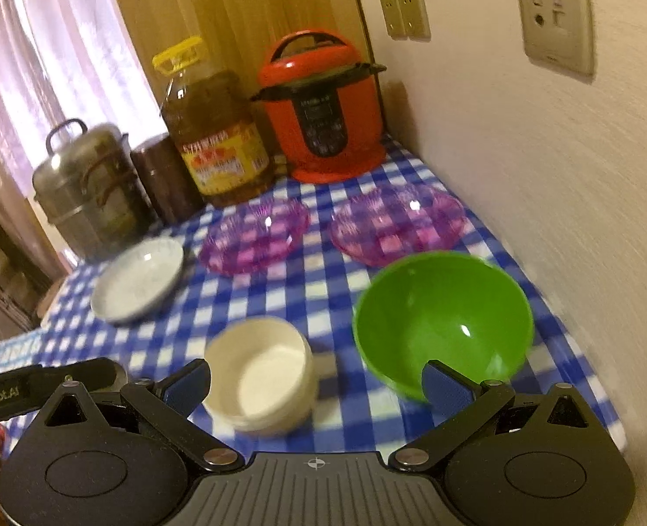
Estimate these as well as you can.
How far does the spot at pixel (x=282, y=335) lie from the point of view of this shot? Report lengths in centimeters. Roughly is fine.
34cm
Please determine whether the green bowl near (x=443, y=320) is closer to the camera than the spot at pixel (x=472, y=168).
yes
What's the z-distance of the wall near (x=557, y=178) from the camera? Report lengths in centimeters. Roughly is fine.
25cm
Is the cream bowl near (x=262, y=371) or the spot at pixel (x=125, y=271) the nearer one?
the cream bowl near (x=262, y=371)
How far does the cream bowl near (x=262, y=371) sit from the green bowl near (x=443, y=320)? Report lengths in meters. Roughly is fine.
0.20m
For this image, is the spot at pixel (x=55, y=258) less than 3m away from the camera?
yes
